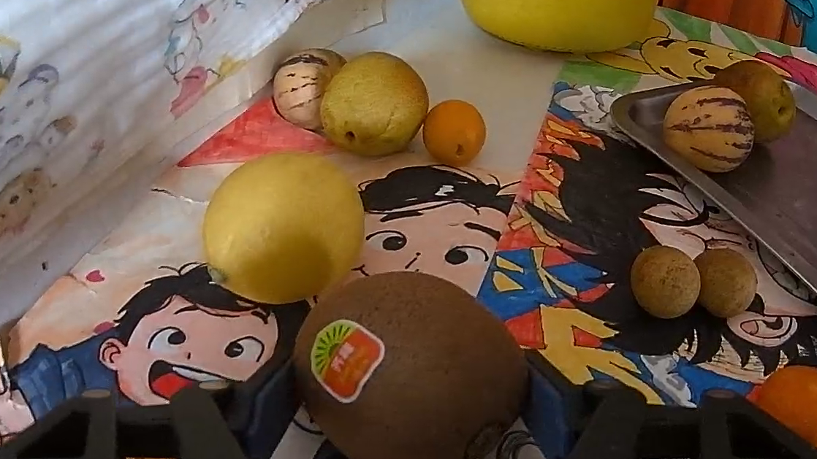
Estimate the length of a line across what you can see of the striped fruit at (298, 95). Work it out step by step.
Actual size ~ 4.5 cm
Edges: (289, 123), (315, 48)
Apparent size = sqrt((315 - 289)**2 + (123 - 48)**2) = 79 px
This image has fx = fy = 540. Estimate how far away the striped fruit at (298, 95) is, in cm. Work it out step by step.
Distance = focal length * actual size / apparent size = 540 * 4.5 / 79 = 30.8 cm
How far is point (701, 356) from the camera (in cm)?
17.3
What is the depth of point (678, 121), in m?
0.26
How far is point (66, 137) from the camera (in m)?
0.14
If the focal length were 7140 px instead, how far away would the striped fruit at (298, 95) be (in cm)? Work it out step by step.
Distance = focal length * actual size / apparent size = 7140 * 4.5 / 79 = 406.7 cm
